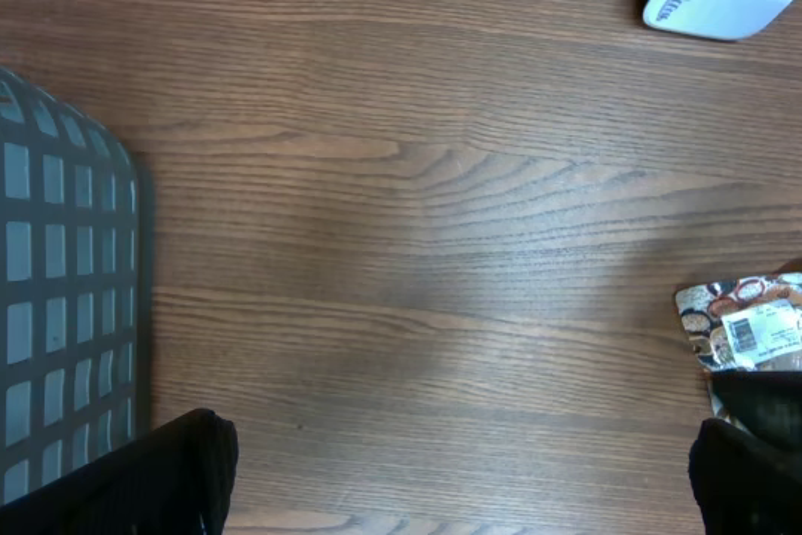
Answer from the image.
Q1. Does the grey basket @ (x=66, y=290) appear on the left or right relative to the tool tip?
A1. left

Q2. How far to go forward till I'm level with the grey basket @ (x=66, y=290) (mm)? Digits only.
A2. 139

